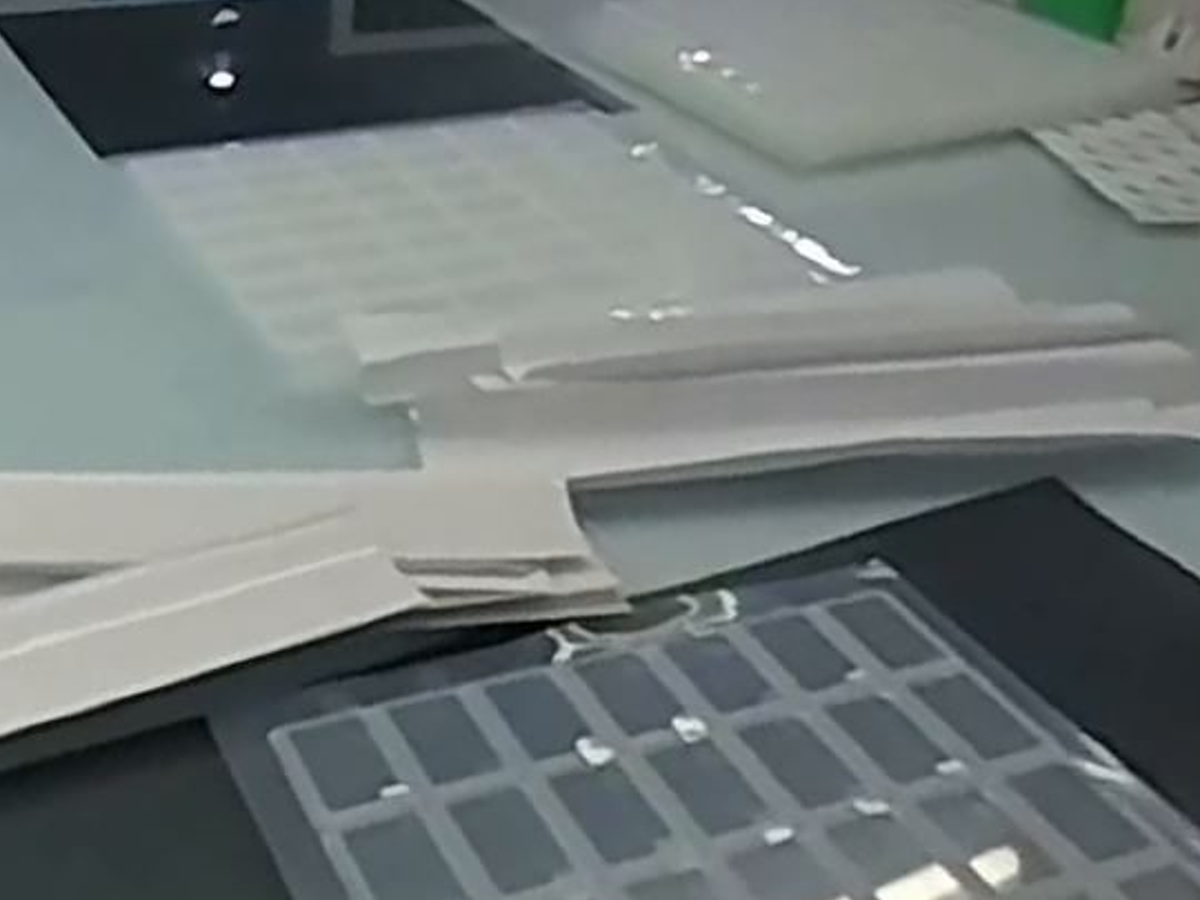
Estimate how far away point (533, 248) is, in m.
0.802
